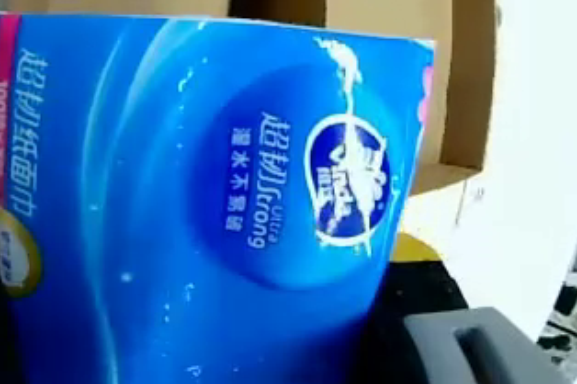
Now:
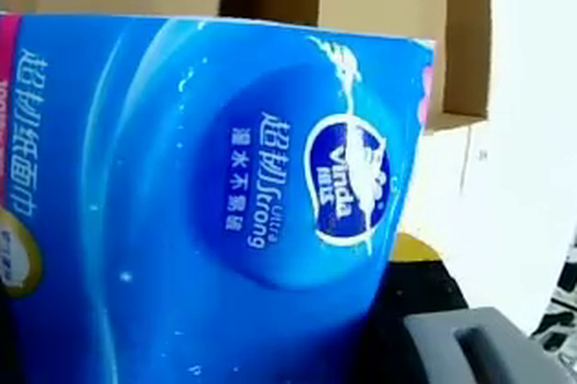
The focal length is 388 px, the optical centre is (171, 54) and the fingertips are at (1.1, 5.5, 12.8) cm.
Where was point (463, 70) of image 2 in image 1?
[464, 120]
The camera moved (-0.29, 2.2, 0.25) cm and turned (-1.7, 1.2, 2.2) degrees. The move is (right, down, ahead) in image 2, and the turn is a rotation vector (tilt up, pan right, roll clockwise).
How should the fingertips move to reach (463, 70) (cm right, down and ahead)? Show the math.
Match in image 1: (464, 120)
Lens distortion: too large to triangulate
Depth by eye ~ 23.0 cm
Right of the camera ~ 21.9 cm
Down from the camera ~ 1.3 cm
From the fingertips = (right, down, depth) - fingertips = (21.9, 1.3, 23.0) - (1.1, 5.5, 12.8) = (20.8, -4.2, 10.2) cm
Would the fingertips close on that exact spot? no
